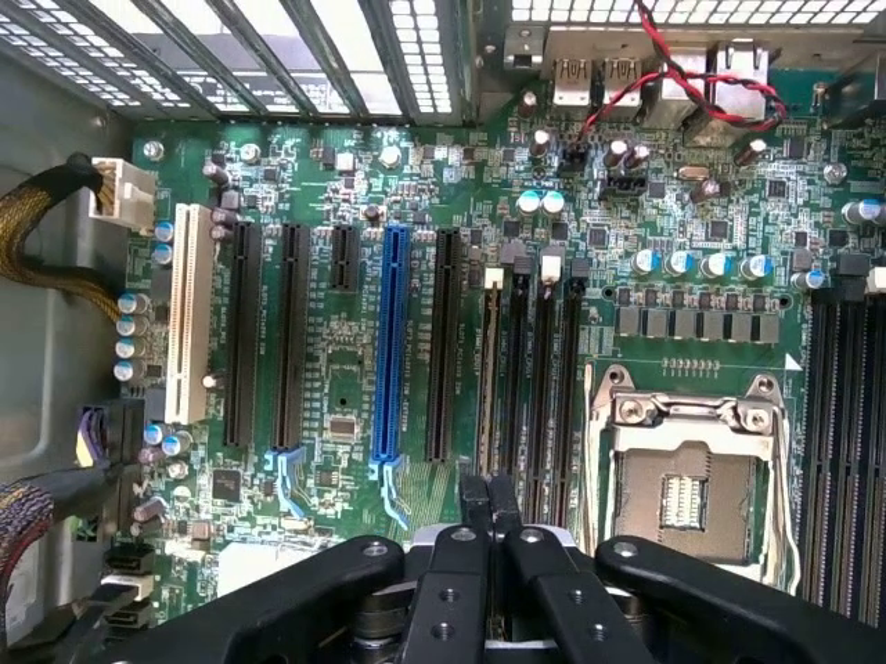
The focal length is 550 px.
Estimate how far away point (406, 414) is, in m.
0.219
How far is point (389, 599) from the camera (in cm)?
9.9
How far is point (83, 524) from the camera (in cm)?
18.8
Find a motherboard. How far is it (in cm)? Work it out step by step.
Location: (398, 310)
Edges: (119, 362), (812, 329)
Apparent size = √((812 - 119)² + (362 - 329)²) = 694 px
True size ≈ 27.2 cm
Depth = focal length × true size / apparent size = 550 × 27.2 / 694 = 21.6 cm
